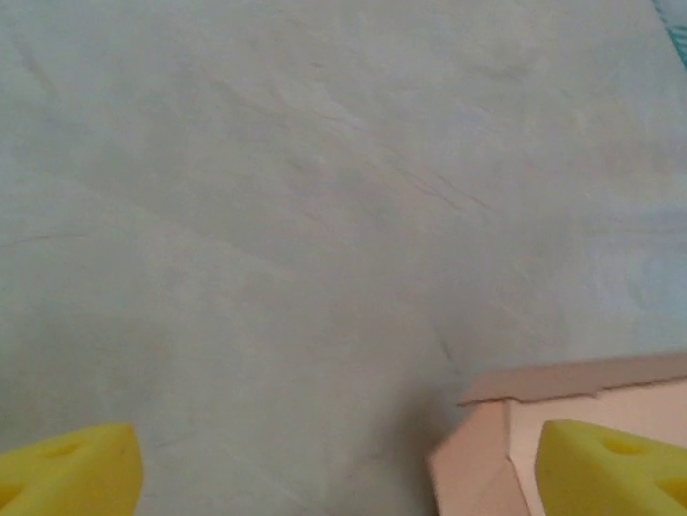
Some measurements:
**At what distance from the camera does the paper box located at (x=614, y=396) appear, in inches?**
Maybe 6.3 in.

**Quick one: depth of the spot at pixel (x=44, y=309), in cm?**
It's roughly 10.3 cm from the lens.

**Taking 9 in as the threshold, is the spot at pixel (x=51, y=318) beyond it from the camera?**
nope

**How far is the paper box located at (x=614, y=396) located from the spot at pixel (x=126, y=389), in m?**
0.136 m or so.

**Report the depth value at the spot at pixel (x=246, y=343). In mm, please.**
I'd say 135 mm.

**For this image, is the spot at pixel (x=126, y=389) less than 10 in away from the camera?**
yep

